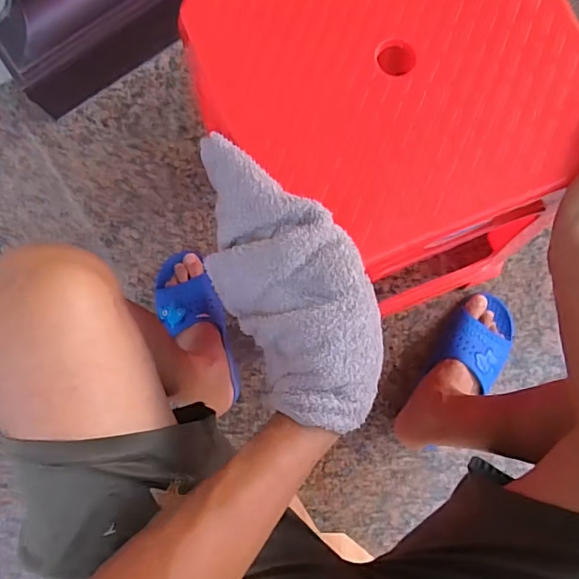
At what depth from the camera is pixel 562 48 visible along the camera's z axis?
40.0 centimetres

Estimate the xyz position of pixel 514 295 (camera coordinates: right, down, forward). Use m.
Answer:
(0.361, 0.010, 0.828)

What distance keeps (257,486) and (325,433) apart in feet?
0.203

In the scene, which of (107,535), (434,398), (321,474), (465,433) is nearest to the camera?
(107,535)

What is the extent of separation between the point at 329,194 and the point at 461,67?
5.66 inches

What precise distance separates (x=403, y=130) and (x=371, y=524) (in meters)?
0.646

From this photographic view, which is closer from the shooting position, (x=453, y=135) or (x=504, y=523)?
(x=453, y=135)

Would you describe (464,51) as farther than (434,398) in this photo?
No

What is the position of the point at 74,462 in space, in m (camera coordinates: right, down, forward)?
(-0.158, 0.127, 0.378)

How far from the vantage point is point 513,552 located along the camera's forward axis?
0.428 meters

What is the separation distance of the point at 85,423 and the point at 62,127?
67.6 centimetres

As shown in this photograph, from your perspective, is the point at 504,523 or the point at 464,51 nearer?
the point at 464,51

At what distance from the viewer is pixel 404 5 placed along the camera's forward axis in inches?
16.16

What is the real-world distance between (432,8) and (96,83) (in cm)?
65.7

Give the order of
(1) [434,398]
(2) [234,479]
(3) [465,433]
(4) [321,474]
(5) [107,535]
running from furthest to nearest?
(4) [321,474] → (1) [434,398] → (3) [465,433] → (5) [107,535] → (2) [234,479]

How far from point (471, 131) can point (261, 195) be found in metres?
0.171

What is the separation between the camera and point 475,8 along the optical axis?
40.5 cm

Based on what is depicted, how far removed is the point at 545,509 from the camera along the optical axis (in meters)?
0.436

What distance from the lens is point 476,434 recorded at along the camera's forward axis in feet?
1.983

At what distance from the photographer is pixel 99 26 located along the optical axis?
808 millimetres

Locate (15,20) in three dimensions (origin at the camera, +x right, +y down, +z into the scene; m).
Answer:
(-0.405, -0.397, 0.764)

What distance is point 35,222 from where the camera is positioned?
2.876ft

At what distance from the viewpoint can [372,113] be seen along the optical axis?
0.407 metres
